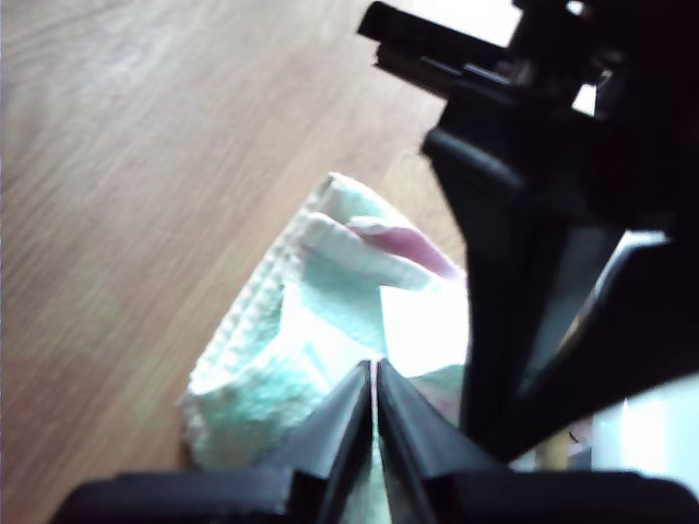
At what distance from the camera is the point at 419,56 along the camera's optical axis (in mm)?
134

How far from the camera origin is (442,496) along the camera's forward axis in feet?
0.206

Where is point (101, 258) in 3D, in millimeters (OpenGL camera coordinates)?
(-95, 4, -183)

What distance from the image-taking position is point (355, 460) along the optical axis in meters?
0.097

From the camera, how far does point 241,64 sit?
0.876 ft

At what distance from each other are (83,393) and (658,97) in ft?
0.560

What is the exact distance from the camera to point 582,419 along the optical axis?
9.7cm

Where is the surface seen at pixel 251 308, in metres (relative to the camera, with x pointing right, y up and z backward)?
(-0.037, -0.014, -0.171)

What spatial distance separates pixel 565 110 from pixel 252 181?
16.6 centimetres

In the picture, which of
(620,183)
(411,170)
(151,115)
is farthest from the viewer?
(411,170)

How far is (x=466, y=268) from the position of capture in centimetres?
11.2

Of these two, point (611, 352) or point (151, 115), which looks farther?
point (151, 115)

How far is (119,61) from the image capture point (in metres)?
0.235

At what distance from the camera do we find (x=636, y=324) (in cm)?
8.1

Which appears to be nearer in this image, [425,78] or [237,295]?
[425,78]

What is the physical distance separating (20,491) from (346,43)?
28.5 cm

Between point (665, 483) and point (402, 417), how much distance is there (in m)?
0.050

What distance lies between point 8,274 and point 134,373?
5.5 cm

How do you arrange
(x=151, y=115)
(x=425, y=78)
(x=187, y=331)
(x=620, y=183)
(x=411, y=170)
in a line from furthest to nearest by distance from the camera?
(x=411, y=170), (x=151, y=115), (x=187, y=331), (x=425, y=78), (x=620, y=183)

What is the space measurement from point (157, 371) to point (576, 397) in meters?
0.134

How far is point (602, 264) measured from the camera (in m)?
0.117

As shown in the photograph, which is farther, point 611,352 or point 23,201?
point 23,201

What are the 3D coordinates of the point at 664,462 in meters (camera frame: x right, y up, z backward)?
(0.149, -0.094, -0.240)
